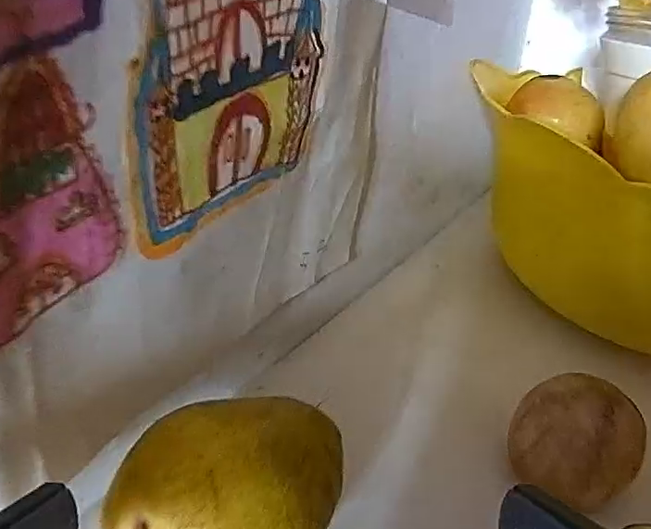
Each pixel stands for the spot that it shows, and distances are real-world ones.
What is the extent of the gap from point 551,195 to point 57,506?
239 mm

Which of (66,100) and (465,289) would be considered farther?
(465,289)

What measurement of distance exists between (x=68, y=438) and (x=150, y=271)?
48mm

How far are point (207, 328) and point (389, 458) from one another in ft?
0.265

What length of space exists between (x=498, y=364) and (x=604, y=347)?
2.55 inches

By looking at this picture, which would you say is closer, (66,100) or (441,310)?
(66,100)

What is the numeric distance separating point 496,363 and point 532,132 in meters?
0.100

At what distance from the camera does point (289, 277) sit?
0.254 meters

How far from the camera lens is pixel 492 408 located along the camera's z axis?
266 mm

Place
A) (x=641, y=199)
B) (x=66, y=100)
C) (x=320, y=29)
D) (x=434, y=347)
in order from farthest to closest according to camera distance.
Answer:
(x=434, y=347), (x=641, y=199), (x=320, y=29), (x=66, y=100)

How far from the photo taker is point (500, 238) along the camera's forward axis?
339 millimetres

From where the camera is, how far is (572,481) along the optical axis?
0.688 feet

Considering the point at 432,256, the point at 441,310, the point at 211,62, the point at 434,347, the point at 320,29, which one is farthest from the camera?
the point at 432,256

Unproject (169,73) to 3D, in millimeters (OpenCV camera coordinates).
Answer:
(-37, -46, 158)

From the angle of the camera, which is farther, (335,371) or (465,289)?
(465,289)

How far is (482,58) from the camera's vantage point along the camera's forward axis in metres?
0.366

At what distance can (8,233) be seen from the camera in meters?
0.129

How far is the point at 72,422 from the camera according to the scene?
0.525ft

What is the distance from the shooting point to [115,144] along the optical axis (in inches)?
5.90

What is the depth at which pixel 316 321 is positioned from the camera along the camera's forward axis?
292mm

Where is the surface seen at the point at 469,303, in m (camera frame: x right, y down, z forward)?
(0.071, 0.018, 0.333)

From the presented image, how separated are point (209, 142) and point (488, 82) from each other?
21.0 centimetres

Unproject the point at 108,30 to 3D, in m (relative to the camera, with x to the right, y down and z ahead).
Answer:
(-0.046, -0.051, 0.137)
